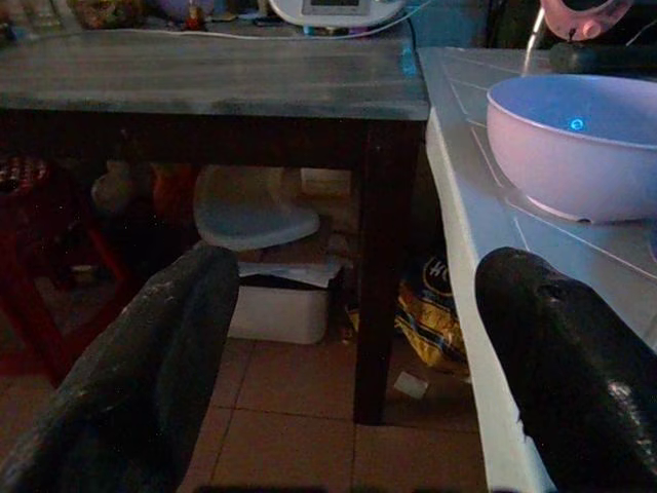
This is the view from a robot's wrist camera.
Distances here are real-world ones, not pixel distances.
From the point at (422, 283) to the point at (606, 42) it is 524 millimeters.
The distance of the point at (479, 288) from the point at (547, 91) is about 249 millimeters.
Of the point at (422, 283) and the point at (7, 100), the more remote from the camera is the point at (422, 283).
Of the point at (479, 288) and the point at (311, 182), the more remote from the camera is the point at (311, 182).
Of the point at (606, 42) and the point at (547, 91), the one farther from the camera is the point at (606, 42).
